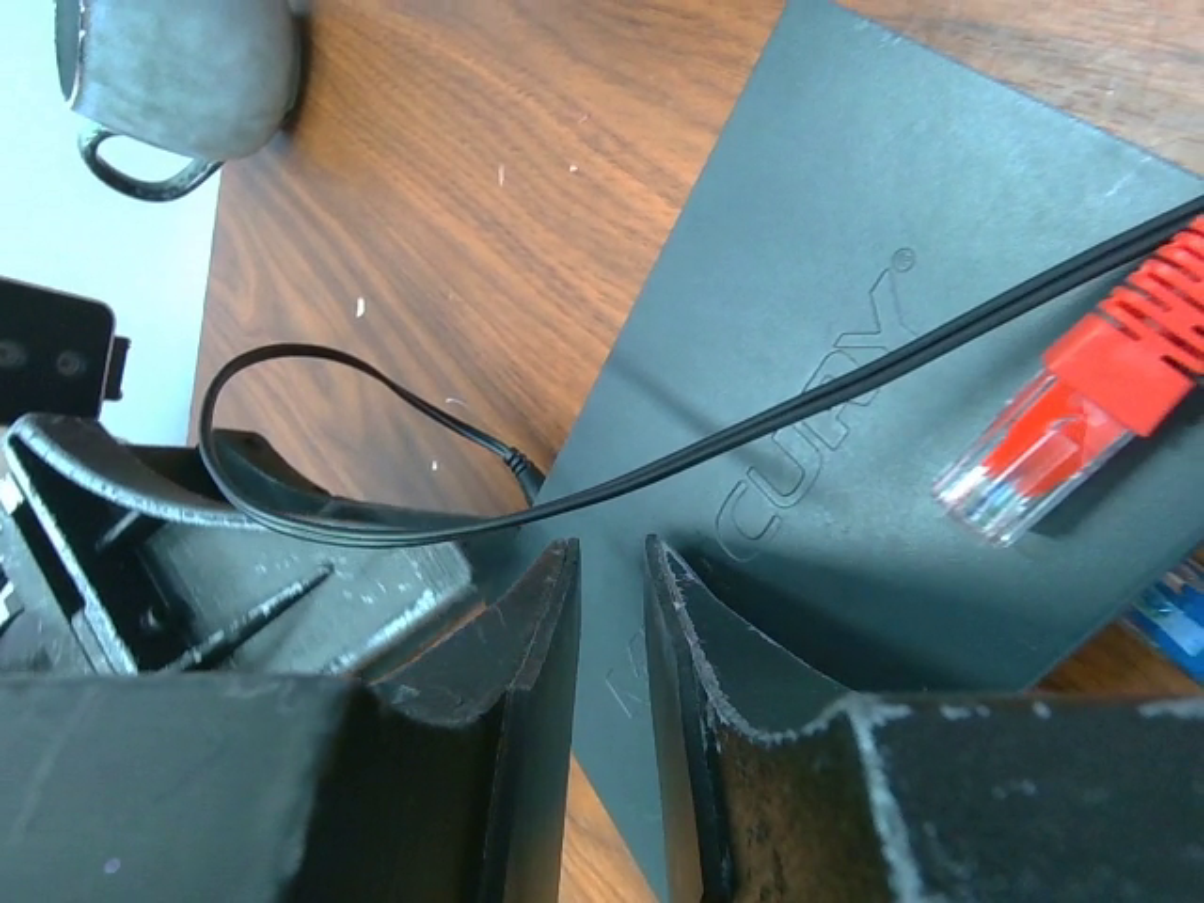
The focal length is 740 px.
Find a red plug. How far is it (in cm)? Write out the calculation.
Position in the image: (1125, 365)
Edges: (1057, 343), (1140, 435)
Size in the image = √((1140 - 1057)² + (435 - 343)²) = 124 px
Physical size ≈ 1.4 cm
Depth = focal length · physical size / size in the image = 740 · 1.4 / 124 = 8.4 cm
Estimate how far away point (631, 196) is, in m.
0.190
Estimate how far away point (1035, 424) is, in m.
0.091
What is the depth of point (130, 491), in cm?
17.9
